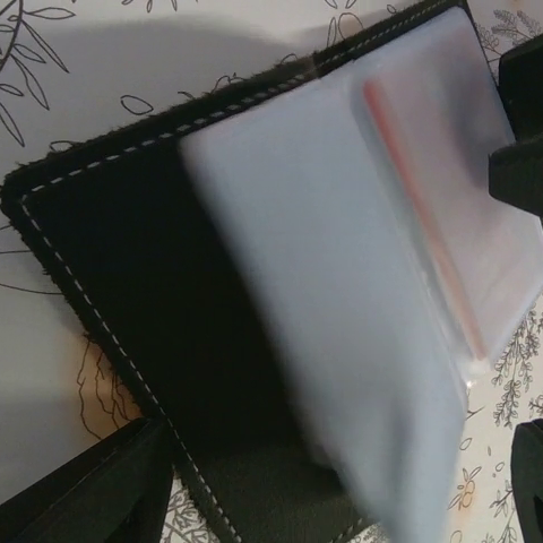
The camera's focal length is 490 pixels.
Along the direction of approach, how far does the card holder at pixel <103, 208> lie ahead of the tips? around 0.3in
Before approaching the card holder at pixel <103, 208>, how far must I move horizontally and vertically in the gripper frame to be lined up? left by 1.6in, up by 1.8in
